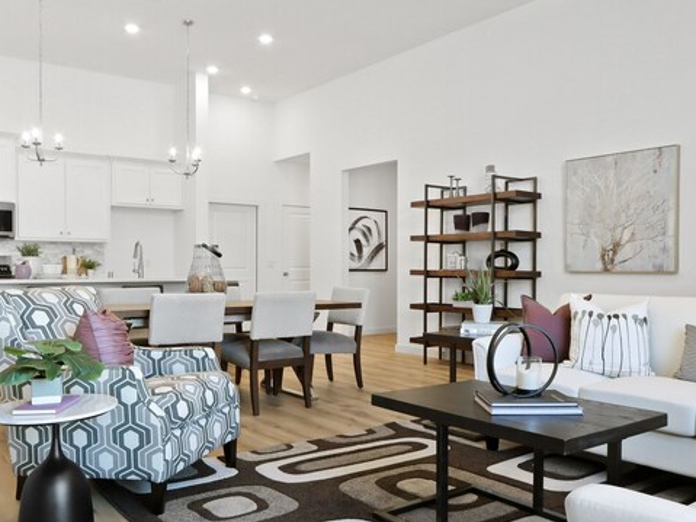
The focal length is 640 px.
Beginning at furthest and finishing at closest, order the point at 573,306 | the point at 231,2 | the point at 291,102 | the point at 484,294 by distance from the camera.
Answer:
the point at 291,102 > the point at 231,2 > the point at 484,294 > the point at 573,306

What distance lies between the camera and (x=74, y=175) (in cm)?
760

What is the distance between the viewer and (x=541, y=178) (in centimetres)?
575

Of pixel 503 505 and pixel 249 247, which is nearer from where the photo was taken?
pixel 503 505

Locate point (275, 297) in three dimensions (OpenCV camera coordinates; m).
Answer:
(-0.48, 0.24, 4.29)

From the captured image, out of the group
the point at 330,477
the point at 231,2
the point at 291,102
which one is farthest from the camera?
the point at 291,102

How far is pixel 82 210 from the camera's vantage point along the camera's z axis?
25.1ft

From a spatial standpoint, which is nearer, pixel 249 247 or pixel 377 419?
pixel 377 419

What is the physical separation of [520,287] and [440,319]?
3.36 ft

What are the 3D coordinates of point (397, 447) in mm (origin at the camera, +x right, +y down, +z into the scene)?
(269, 1008, 3467)

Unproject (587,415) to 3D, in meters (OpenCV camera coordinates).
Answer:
(0.84, 0.54, 2.22)

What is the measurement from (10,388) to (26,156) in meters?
5.24

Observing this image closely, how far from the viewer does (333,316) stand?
18.1 feet

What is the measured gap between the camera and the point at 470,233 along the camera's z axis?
6.09m

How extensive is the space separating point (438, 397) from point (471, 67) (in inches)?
187

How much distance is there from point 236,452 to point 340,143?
554cm

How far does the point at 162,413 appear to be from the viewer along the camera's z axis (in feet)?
8.54

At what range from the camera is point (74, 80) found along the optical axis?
7922 millimetres

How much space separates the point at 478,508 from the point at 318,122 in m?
6.64

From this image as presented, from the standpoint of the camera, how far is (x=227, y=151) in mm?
8937

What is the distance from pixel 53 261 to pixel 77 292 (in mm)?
5049

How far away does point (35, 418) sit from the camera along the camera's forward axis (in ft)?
7.03

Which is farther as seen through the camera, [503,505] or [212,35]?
[212,35]
